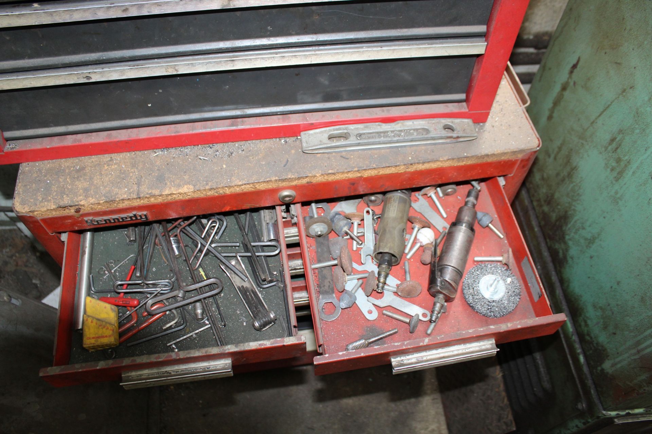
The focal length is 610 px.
Q1. Let me know the depth of the wire wheel brush at pixel (x=491, y=290).
A1. I'd say 755 millimetres.

Q2. What's the distance to the metal rod at pixel (x=84, y=278) from the camera position?
A2. About 763 millimetres.

Q3. Now find how far the second die grinder at pixel (x=452, y=257) is from the long hex wrench at pixel (x=203, y=300).
A3. Somewhere around 315 millimetres.

Q4. Looking at this photo, what's the depth of the small open-end wrench at pixel (x=326, y=281)?
A4. Depth: 775 millimetres.

Q5. How far away does the second die grinder at pixel (x=452, y=257) sit from the point where this was shot?
A5. 755 millimetres, roughly.

Q6. Need to know if the hex key at pixel (x=179, y=278) is further from the camera than pixel (x=569, y=279). Write 1 for yes and 0 for no.
A6. 0

Q7. Can you estimate how far pixel (x=185, y=6) is from the wire wheel brush at pixel (x=491, y=290)?
A7. Best guess: 481 millimetres.

